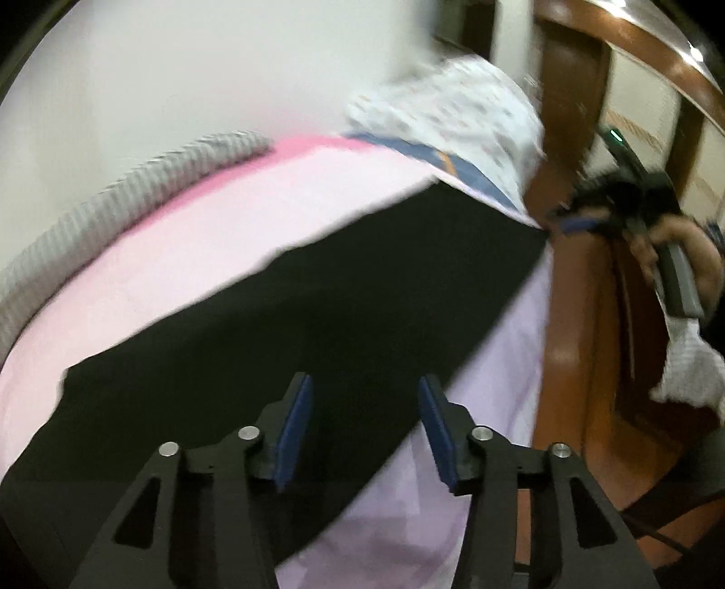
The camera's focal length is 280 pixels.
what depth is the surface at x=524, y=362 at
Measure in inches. Around 7.7 inches.
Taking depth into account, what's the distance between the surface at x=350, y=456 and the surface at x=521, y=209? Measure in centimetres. roughly 73.8 centimetres
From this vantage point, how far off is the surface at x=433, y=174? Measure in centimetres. About 52.5 centimetres from the camera.
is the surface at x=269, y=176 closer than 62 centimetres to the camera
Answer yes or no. yes
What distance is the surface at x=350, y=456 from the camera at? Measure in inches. About 5.7 inches.
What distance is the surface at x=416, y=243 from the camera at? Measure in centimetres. About 28.0 centimetres.
